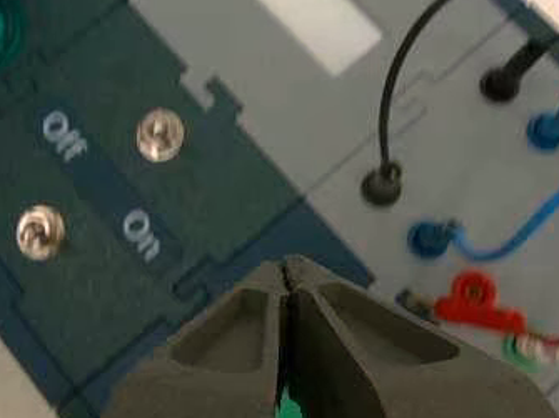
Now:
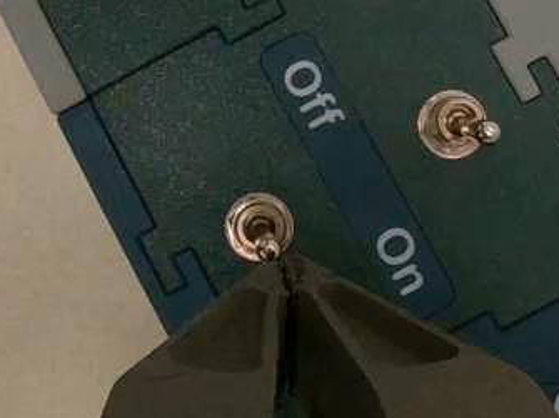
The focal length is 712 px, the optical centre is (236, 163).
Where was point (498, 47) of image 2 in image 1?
[182, 77]
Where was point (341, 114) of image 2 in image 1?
[84, 143]
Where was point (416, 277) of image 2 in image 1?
[154, 243]
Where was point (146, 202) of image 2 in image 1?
out of view
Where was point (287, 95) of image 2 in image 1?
[47, 139]
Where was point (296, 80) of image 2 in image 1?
[51, 128]
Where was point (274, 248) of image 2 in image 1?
[52, 244]
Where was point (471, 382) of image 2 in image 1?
on the gripper
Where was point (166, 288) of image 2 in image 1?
out of view
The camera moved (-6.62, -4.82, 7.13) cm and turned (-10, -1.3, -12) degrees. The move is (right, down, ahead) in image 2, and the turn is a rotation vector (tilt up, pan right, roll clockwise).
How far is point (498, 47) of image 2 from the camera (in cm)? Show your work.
In image 1: (182, 77)
Lens distortion: small
Without the rotation = (182, 77) rotated by (10, 1.3, 12) degrees = (229, -60)
Disparity in x = 229 - 498 = -269 px
Pixels from centre = 229 - 236 = -7 px
Depth = (focal length · move right - pixels from centre · move ahead) / disparity = (712 · (-6.62) - (-7) · 7.13) / (-269) = (-4713.44 - (-49.91)) / (-269) = -4663.53 / (-269) = 17.3 cm
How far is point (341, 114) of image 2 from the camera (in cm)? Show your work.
In image 1: (84, 143)
Lens distortion: small
Without the rotation = (84, 143) rotated by (10, 1.3, 12) degrees = (118, -12)
Disparity in x = 118 - 341 = -223 px
Pixels from centre = 118 - 236 = -118 px
Depth = (focal length · move right - pixels from centre · move ahead) / disparity = (712 · (-6.62) - (-118) · 7.13) / (-223) = (-4713.44 - (-841.34)) / (-223) = -3872.1 / (-223) = 17.4 cm
